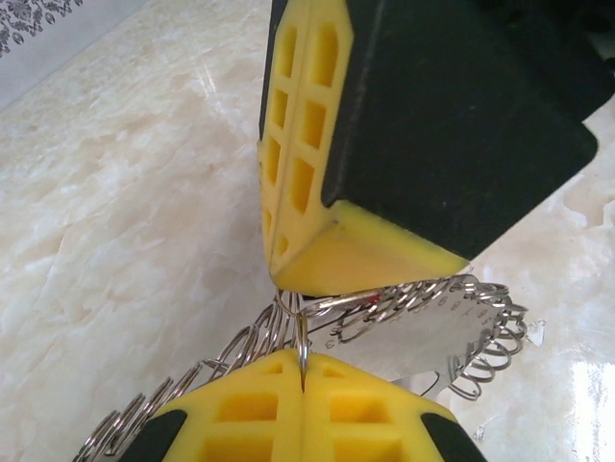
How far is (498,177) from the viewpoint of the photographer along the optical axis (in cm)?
6.7

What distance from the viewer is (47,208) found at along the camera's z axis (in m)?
0.339

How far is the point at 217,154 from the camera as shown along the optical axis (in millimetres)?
347

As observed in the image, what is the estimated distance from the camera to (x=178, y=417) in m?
0.062

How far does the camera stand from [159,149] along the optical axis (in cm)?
36.7

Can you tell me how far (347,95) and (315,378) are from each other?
0.054m

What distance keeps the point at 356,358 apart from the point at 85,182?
33.1cm

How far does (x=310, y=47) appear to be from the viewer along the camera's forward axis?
67 mm

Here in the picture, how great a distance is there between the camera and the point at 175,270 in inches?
10.68

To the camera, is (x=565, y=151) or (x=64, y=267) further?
(x=64, y=267)

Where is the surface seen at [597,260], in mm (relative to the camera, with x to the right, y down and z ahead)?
(177, 16, 223)

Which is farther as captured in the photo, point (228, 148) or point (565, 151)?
point (228, 148)

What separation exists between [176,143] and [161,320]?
190 mm

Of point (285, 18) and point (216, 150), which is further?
point (216, 150)

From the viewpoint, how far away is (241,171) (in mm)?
326

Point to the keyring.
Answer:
[432,326]

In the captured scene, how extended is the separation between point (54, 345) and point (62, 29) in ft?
1.723

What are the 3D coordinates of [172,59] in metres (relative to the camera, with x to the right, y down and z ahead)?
(-0.167, -0.227, 0.488)
